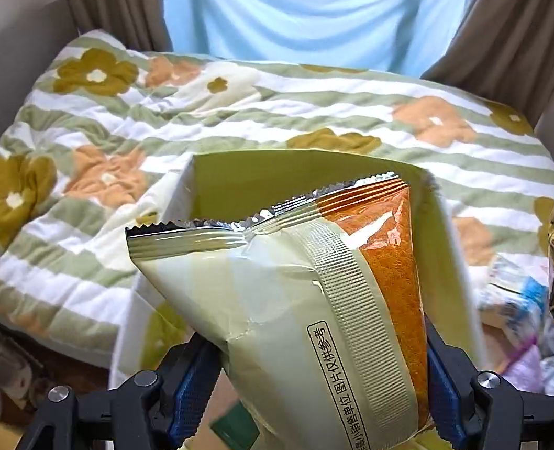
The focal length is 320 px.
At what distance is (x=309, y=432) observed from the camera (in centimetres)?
8.1

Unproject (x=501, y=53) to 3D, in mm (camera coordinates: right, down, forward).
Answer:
(951, -776, 1009)

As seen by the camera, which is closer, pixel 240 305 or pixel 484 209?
pixel 240 305

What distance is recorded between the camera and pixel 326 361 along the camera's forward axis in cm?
8.1

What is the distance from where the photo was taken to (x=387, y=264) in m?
0.090

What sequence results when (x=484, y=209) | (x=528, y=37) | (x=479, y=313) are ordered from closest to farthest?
(x=479, y=313), (x=484, y=209), (x=528, y=37)

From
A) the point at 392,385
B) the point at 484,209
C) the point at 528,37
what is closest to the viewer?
the point at 392,385

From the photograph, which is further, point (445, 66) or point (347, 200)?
point (445, 66)

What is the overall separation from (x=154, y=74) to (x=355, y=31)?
2.790 feet

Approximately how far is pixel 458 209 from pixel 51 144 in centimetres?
115.1

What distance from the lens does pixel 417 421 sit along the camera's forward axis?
83 millimetres

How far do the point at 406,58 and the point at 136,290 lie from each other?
4.762 ft

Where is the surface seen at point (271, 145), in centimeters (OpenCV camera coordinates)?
(-1.8, -22.3, 89.6)

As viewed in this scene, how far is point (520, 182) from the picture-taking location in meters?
0.816

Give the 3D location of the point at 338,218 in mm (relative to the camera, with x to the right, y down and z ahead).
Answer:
(19, -2, 99)

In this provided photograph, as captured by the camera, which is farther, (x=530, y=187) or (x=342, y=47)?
(x=342, y=47)

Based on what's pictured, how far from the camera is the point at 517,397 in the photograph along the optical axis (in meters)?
0.056

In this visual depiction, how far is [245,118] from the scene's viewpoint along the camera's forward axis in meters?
0.969

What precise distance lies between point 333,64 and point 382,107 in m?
0.431

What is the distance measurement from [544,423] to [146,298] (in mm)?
276

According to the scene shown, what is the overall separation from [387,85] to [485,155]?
1.482 ft

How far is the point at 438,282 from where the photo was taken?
0.274 m

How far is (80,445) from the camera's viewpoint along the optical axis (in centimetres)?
5.8
